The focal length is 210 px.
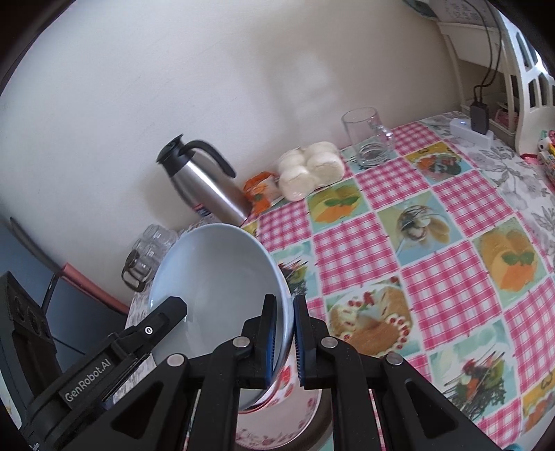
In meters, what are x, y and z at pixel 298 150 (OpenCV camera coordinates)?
(0.042, -0.226, 0.477)

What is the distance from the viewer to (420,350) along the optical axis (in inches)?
7.69

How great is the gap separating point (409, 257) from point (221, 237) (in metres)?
0.27

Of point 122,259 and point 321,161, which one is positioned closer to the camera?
point 321,161

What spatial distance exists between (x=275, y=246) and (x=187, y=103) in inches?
17.58

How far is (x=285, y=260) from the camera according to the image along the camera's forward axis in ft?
1.30

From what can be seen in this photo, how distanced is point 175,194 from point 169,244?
0.17 metres

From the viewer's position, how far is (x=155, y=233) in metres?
0.65

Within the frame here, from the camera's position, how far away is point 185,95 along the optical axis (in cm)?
41.7

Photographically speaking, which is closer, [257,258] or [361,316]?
[257,258]

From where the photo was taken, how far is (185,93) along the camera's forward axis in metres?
0.41

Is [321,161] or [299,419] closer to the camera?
[299,419]

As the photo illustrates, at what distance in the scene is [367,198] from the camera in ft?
1.22

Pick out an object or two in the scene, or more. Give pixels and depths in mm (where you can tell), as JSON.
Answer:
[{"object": "floral plate", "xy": [278, 423], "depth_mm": 192}, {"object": "glass mug", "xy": [368, 139]}]

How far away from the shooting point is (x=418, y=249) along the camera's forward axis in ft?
0.88

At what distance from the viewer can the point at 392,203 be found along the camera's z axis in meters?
0.34

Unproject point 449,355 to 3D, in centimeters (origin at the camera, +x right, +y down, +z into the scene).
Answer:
(20.1, 13.2, 16.9)

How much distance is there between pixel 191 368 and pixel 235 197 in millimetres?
492
